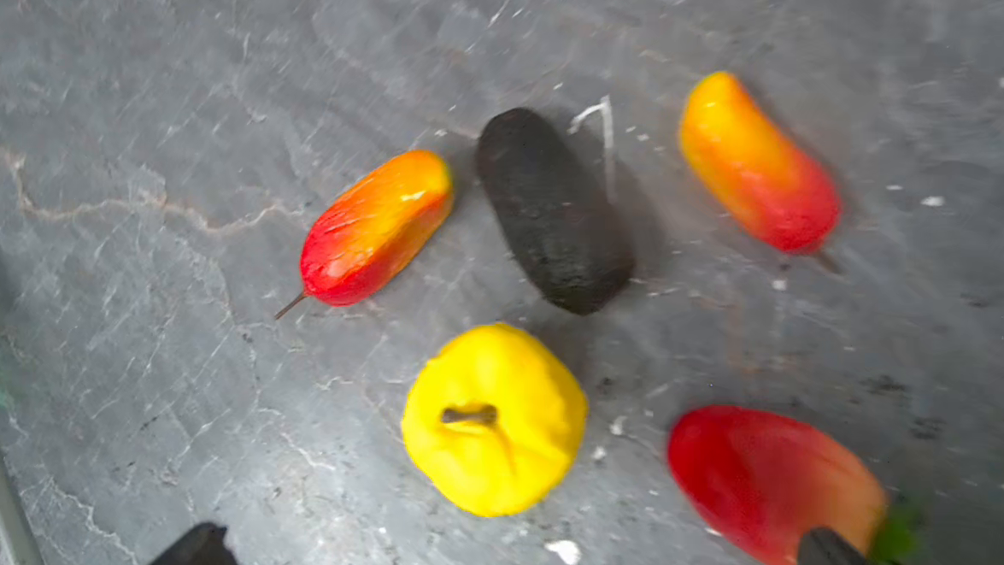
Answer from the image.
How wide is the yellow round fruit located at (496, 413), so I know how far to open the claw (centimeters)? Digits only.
5.9
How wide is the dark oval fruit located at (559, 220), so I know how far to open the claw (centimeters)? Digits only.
4.4
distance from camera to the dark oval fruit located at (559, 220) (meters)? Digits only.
0.228
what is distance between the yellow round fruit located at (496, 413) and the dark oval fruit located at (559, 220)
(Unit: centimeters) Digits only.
7.2
